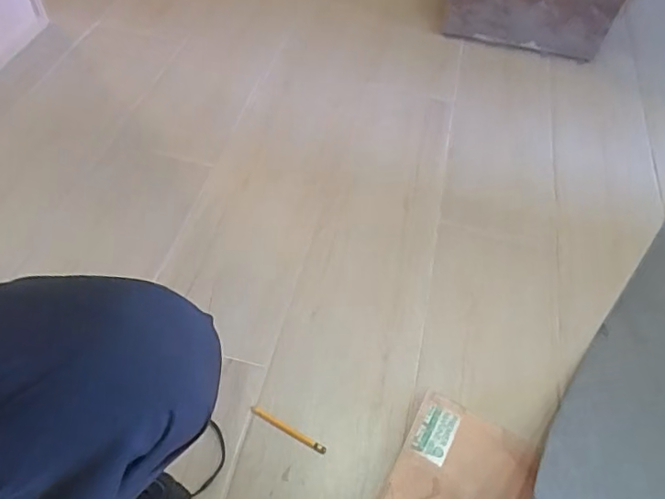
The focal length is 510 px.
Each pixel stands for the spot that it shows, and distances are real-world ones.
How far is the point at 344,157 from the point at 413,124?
0.495 ft

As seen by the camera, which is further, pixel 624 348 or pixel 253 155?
pixel 253 155

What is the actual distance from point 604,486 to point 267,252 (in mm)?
533

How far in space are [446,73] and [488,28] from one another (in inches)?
4.92

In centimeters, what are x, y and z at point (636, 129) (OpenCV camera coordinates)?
(61.2, -24.1, 103.0)

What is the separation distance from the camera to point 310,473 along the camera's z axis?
2.026 feet

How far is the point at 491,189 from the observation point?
89.8 cm

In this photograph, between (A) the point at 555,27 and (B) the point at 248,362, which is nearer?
(B) the point at 248,362

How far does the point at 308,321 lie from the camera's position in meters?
0.737

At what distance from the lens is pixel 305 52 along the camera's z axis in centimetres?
135.1

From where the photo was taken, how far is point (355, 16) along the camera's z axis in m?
1.188

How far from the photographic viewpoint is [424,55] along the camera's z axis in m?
1.156

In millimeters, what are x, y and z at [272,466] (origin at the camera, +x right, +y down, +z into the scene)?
(-72, 263, 619)

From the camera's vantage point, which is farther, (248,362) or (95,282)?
(248,362)

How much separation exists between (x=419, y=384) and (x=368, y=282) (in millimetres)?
170

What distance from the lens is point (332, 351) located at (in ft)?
2.347

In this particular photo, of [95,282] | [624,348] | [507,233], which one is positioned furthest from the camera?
[507,233]

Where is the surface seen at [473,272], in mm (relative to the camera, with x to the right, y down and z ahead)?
(221, 37, 800)

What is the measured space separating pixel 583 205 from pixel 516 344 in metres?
0.327

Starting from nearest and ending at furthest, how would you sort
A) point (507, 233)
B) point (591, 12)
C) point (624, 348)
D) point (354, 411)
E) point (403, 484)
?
point (403, 484) < point (354, 411) < point (624, 348) < point (507, 233) < point (591, 12)

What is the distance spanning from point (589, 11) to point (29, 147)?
1.119 metres

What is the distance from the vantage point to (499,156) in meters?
0.957

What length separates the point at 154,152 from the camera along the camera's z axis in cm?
92.5
